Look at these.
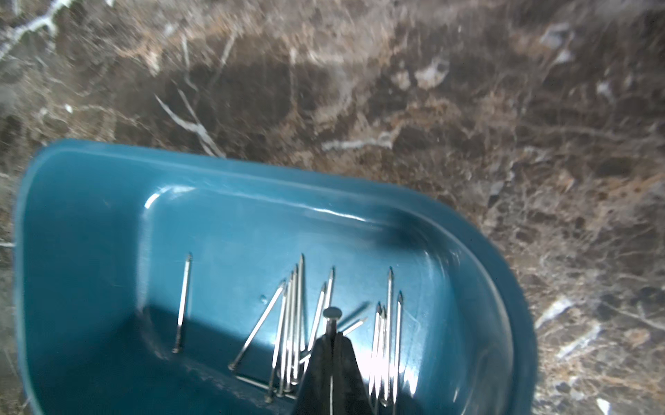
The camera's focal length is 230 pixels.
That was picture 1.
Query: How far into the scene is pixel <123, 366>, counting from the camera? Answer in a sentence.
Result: I'd estimate 17.1 cm.
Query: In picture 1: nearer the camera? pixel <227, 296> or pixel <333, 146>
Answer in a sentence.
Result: Pretty sure it's pixel <333, 146>.
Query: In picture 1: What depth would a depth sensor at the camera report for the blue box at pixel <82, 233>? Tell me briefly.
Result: 15.1 cm, roughly.
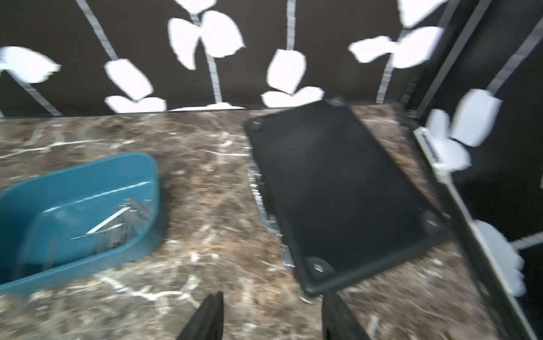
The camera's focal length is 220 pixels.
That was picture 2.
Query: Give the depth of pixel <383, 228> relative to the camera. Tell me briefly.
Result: Around 27.3 cm.
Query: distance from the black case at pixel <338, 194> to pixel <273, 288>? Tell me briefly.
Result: ~15.2 cm
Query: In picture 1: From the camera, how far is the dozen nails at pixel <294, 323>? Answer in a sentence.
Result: That's 15.4 cm.
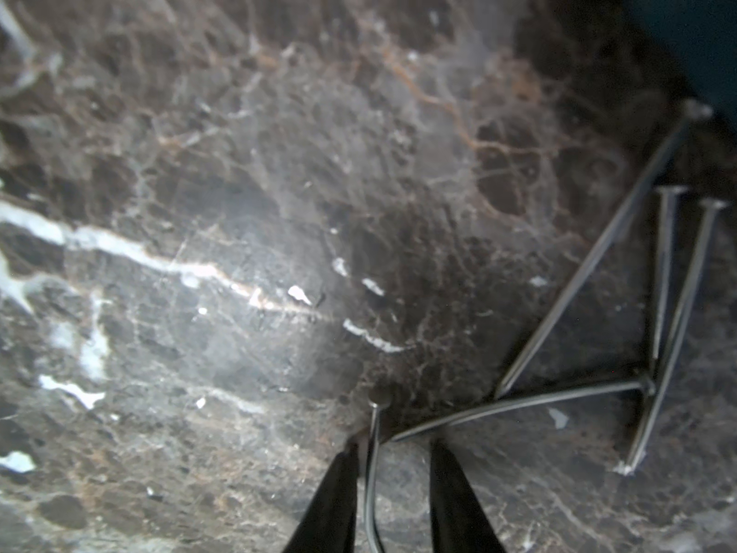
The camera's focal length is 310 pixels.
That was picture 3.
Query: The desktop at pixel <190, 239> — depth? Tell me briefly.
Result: 8.0 cm.
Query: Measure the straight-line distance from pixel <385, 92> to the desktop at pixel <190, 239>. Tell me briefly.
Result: 5.7 cm
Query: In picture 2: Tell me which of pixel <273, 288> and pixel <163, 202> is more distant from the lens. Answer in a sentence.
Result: I think pixel <163, 202>.
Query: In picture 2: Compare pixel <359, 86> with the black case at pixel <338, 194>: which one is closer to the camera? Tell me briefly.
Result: Looks like the black case at pixel <338, 194>.
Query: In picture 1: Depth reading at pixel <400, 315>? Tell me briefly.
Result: Around 13.4 cm.
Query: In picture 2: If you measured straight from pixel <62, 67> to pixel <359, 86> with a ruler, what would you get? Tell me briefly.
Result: About 66.9 cm.
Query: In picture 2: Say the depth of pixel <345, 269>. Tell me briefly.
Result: About 24.6 cm from the camera.
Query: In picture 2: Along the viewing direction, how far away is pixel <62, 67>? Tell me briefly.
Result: Around 47.8 cm.
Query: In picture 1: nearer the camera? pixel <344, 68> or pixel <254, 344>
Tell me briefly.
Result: pixel <344, 68>
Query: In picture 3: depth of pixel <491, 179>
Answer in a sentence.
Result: Pixel <491, 179> sits about 6.9 cm away.
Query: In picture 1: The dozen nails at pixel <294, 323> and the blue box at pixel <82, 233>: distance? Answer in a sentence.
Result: I'd say 14.9 cm.
